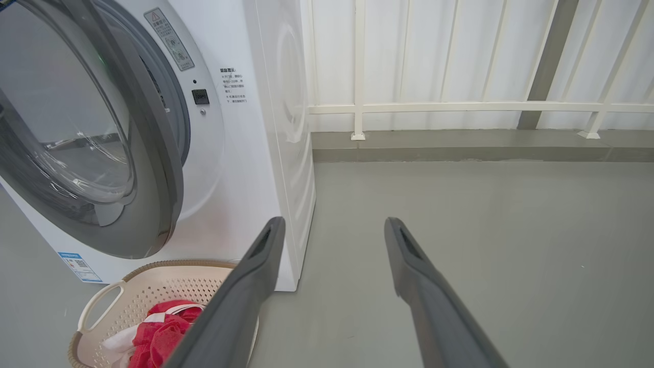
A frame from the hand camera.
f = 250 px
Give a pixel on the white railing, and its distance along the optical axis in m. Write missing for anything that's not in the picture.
(459, 107), 1.252 m
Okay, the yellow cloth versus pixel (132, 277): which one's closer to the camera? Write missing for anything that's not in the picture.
missing
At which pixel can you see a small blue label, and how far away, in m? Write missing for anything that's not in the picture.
(76, 266), 0.645 m
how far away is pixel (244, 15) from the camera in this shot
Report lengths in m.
About 0.319 m
